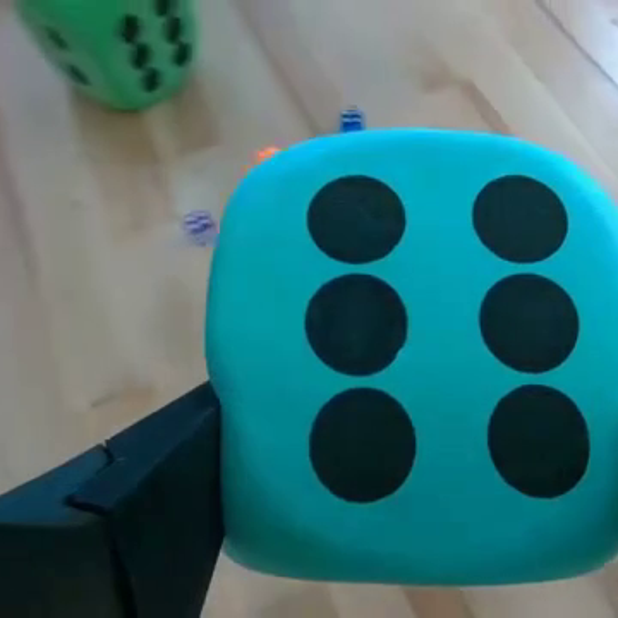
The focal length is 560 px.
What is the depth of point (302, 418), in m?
0.087
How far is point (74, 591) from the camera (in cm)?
5.7
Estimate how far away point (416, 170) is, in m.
0.098
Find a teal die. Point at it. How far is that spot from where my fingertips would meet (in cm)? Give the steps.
Where the fingertips would meet: at (436, 402), depth ≈ 10.9 cm
Teal die: at (428, 337), depth ≈ 9.1 cm
Forward = object depth - fingertip depth = 9.1 - 10.9 = -1.8 cm
Right of the fingertips ≈ -0.3 cm
Down from the fingertips ≈ -1.4 cm
Total distance = √(forward² + right² + down²) = √((-1.8)² + (-0.3)² + (-1.4)²) = 2.3 cm
